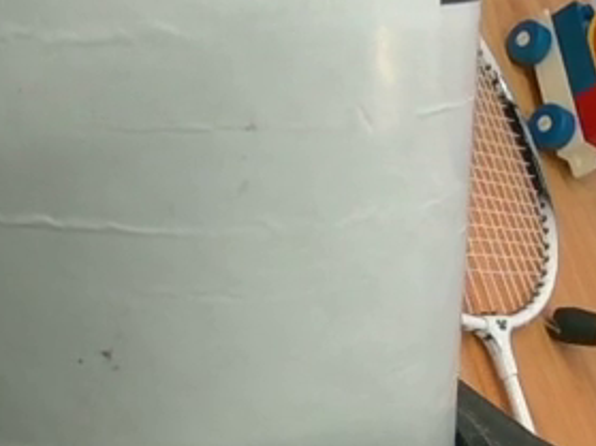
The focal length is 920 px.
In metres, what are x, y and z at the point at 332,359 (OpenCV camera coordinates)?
(0.003, 0.012, 0.081)

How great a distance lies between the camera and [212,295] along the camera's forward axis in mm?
76

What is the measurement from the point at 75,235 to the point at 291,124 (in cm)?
2.0

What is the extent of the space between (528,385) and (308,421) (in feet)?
1.324

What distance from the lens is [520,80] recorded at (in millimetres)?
596

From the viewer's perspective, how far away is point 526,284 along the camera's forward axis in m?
0.494

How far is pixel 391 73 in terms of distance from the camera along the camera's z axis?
0.078 m

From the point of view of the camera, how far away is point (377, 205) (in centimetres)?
8.0

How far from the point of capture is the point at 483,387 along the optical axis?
43.5cm

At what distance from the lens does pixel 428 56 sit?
8.1cm

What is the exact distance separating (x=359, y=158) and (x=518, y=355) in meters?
0.408

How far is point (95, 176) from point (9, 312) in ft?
0.052

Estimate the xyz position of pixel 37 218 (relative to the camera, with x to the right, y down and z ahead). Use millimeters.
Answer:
(-22, 0, 76)

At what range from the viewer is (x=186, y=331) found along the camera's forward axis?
0.252 ft

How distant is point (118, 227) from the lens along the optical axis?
0.075m

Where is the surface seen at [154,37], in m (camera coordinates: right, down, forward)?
(-0.011, -0.014, 0.071)
